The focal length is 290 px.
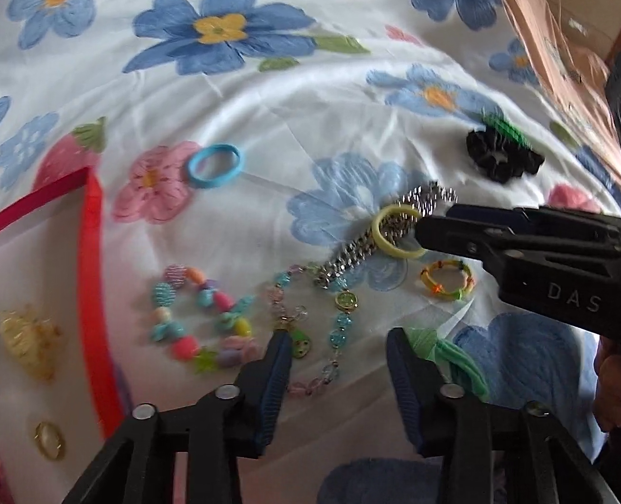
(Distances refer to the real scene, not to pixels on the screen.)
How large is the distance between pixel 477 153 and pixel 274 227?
18.3 centimetres

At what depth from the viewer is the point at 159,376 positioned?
119 mm

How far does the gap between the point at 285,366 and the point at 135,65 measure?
0.41m

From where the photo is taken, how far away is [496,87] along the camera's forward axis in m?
0.42

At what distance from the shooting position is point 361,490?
0.311 feet

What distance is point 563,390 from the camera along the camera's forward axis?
0.310ft

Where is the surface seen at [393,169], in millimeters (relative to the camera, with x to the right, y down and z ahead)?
(62, -63, 209)

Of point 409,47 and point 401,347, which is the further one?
point 409,47

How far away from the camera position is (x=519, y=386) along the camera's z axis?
11.4 centimetres

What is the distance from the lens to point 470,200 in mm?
199

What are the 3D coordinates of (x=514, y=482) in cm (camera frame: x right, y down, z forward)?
(5.0, 5.8, 4.2)

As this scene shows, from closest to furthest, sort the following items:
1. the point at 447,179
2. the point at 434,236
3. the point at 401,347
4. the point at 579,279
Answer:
1. the point at 579,279
2. the point at 401,347
3. the point at 434,236
4. the point at 447,179

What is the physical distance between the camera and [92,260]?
0.433 feet

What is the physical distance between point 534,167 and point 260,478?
1.038 ft

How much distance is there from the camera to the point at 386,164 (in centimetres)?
21.1

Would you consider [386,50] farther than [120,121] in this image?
Yes

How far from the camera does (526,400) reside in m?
0.10

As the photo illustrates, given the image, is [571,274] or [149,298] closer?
[571,274]

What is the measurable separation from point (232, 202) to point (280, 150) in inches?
2.27

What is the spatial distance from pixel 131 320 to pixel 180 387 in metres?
0.05

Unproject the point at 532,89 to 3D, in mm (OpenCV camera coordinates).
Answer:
(447, -348, 406)

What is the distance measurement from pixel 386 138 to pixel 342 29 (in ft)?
0.96

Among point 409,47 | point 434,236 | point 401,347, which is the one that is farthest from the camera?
point 409,47
